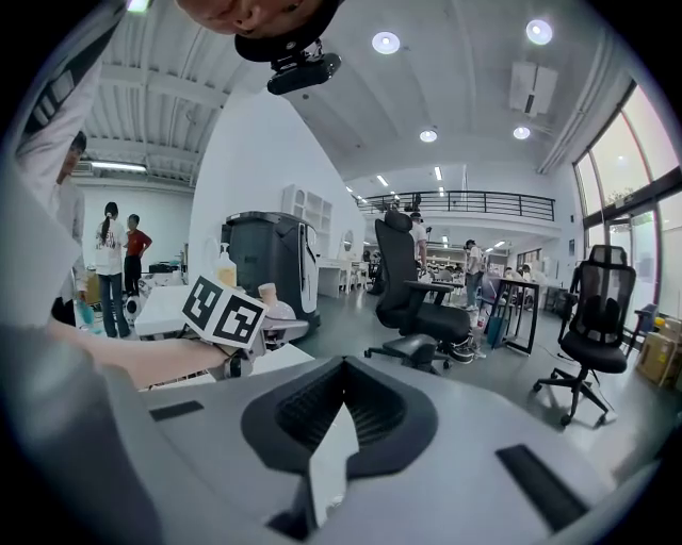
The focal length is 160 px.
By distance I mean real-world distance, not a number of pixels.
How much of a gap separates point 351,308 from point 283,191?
2.151 m

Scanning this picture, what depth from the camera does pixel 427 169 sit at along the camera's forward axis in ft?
16.417

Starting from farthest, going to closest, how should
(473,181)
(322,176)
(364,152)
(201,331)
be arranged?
(364,152) > (473,181) > (322,176) > (201,331)

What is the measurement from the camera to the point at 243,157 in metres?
1.593

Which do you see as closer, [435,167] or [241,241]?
[241,241]

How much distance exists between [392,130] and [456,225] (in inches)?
162.08

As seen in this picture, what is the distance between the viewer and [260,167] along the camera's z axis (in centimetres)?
186.5

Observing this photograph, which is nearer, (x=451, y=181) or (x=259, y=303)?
(x=259, y=303)

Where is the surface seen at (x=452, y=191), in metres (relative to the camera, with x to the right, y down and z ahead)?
(3.786, -2.973, 4.546)

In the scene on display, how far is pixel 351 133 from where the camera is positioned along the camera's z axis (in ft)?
16.066

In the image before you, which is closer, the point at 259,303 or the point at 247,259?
the point at 259,303

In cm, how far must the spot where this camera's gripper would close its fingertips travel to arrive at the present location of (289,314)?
20.5

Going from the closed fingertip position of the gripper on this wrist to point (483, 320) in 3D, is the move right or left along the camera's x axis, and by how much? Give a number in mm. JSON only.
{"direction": "right", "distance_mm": 1926}

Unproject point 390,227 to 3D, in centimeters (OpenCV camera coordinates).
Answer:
(33.1, -34.4, 106.0)

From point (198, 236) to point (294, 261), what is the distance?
0.808m

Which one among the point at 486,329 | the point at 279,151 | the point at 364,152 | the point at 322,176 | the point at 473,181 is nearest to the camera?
the point at 486,329

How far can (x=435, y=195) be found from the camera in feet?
17.070

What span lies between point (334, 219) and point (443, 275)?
3.108m

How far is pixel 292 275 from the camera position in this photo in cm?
118.2

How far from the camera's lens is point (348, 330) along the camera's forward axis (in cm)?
168.4

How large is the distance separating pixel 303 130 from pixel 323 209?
157.3cm

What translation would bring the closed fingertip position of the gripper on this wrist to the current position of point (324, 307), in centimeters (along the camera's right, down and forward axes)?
(-26.8, 40.7, 232.2)

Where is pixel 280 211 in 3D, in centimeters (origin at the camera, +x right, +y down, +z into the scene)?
(-97.5, -104.1, 235.4)

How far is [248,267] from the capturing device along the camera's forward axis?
1.002 meters

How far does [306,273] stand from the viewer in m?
1.306

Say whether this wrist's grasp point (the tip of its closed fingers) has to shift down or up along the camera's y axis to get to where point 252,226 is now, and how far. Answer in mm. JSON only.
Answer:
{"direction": "up", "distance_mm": 402}

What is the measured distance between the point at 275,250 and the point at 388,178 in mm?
6903
